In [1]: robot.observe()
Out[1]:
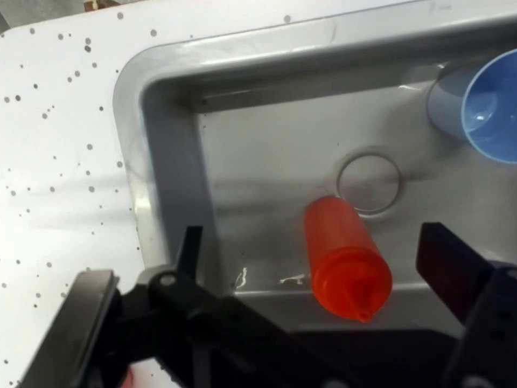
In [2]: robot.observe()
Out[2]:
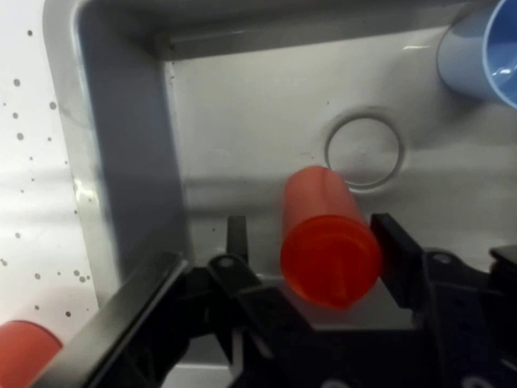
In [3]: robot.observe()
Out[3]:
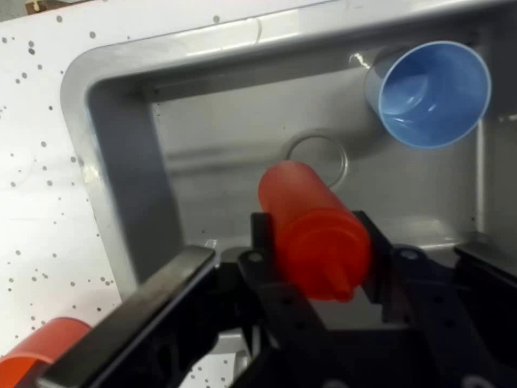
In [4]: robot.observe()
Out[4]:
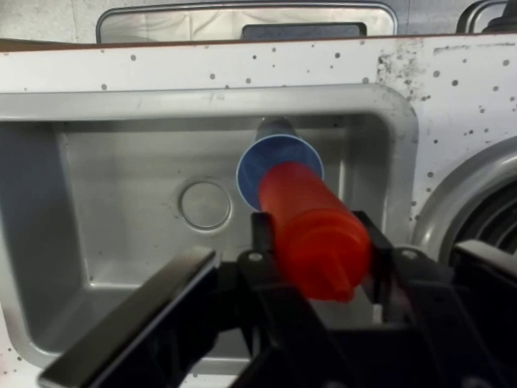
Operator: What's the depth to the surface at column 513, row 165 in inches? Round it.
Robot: 8
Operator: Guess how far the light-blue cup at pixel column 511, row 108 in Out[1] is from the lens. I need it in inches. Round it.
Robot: 9
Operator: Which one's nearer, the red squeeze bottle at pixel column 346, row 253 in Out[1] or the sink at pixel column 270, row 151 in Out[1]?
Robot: red squeeze bottle
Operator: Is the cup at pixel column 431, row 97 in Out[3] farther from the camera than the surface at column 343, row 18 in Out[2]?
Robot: yes
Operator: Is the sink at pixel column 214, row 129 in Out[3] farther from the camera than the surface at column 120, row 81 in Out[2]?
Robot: yes
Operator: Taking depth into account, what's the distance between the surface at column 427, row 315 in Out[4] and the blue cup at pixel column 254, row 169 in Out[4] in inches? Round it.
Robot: 6
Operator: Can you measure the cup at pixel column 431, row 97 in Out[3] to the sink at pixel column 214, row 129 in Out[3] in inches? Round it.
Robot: 5
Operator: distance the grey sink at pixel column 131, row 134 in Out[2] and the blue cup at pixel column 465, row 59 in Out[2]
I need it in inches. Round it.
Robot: 6
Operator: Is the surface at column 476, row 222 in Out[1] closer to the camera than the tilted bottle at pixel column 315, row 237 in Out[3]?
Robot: no
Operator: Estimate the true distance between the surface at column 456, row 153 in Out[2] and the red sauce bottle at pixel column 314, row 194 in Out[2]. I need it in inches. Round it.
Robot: 4
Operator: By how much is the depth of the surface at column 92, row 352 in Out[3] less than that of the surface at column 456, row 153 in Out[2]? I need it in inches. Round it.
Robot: 5
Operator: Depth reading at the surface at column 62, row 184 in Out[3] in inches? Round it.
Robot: 9
